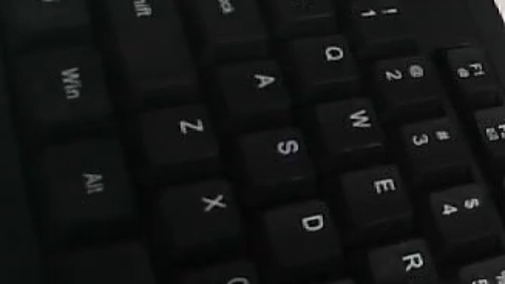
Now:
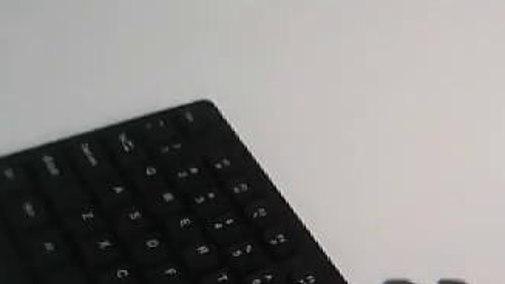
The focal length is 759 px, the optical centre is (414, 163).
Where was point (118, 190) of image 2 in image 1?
[263, 82]
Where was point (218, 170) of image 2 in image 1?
[460, 82]
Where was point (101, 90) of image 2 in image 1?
out of view
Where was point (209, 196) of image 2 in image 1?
[435, 136]
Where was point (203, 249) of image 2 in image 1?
[409, 257]
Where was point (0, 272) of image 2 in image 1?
out of view
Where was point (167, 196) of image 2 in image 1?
[355, 117]
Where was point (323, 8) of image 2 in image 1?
out of view
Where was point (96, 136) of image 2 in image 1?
out of view
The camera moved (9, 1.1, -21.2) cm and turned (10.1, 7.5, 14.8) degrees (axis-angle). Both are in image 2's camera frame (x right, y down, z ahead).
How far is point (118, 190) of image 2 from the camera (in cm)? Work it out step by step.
Same point in image 1: (263, 82)
Lens distortion: small
Corrected for the turn = (263, 82) rotated by (-10.1, -7.5, -14.8) degrees = (158, 270)
Disparity in y = 270 − 190 = 80 px
Pixels from centre = 270 − 163 = 107 px
Depth = (focal length × move down − pixels from centre × move ahead) / disparity = (759 × 1.1 − 107 × (-21.2)) / 80 = (834.9 − (-2268.4)) / 80 = 3103.3 / 80 = 38.8 cm
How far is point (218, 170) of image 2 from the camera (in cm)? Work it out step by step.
Same point in image 1: (460, 82)
Lens distortion: small
Corrected for the turn = (460, 82) rotated by (-10.1, -7.5, -14.8) degrees = (356, 219)
Disparity in x = 356 − 218 = 138 px
Pixels from centre = 356 − 414 = -58 px
Depth = (focal length × move right − pixels from centre × move ahead) / disparity = (759 × 9 − (-58) × (-21.2)) / 138 = (6831 − 1229.6) / 138 = 5601.4 / 138 = 40.6 cm
